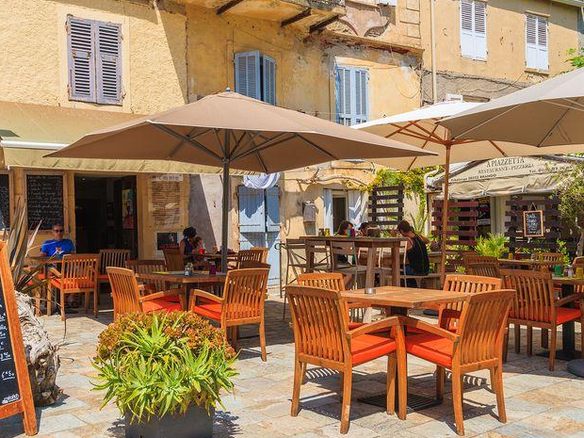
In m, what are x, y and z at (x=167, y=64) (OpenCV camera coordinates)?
(-2.23, -2.76, 11.68)

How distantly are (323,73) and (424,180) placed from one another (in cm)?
322

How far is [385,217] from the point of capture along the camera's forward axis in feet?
46.3

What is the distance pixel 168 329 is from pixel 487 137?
425cm

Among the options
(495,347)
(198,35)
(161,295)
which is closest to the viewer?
(495,347)

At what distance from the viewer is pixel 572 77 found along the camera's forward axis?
5446 mm

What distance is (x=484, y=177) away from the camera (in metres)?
12.6

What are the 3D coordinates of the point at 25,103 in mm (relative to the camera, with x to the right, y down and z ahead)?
(-4172, -1817, 10139)

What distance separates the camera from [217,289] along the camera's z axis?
8.23 m

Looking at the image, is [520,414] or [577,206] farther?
[577,206]

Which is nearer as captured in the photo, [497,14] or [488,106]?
[488,106]

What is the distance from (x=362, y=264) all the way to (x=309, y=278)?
13.3ft

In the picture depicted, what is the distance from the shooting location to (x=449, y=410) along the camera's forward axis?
4.82m

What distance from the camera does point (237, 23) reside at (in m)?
12.7

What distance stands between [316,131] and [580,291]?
3217 millimetres

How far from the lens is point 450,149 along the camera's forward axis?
999cm

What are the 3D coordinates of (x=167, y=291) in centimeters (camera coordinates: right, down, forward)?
(-130, 76, 684)

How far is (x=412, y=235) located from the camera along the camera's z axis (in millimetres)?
9648

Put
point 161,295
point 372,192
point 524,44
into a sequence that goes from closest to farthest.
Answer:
point 161,295
point 372,192
point 524,44

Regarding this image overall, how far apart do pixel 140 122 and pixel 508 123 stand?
358 cm

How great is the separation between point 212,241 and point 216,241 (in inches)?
5.8

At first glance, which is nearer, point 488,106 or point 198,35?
point 488,106

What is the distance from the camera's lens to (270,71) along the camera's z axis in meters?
13.0
